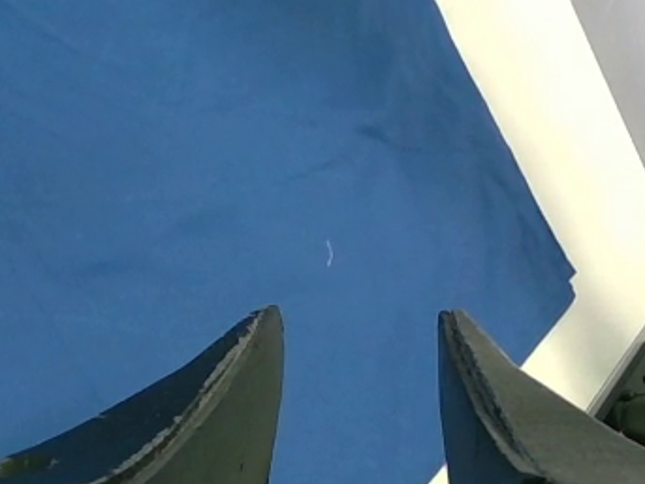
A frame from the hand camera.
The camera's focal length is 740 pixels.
Where along the depth axis is the point at 249,471, counting from the camera? Reply in plain English.
Somewhere near 116 mm.
Which of the point at 243,191 and the point at 418,14 is at the greater distance from the camera? Reply in plain English.
I'd go with the point at 418,14.
Tell me if the point at 418,464 is farther away than the point at 181,385. Reply YES or NO.
YES
What's the distance from my viewpoint to the point at 373,91? Reply in plain English.
About 493 mm from the camera.
Could you estimate how far the point at 600,388 is from the camera? Reply in plain English.
Depth: 594 mm.
What's the distance between the point at 243,191 and the point at 373,91? Reply in plain English.
It's about 132 mm.
Determine the distance from the point at 249,471 to the point at 181,385. Reply in plain English.
Around 21 mm.
How far are the point at 418,464 and the point at 600,388 from each other? Reply in plain English.
Roughly 227 mm.
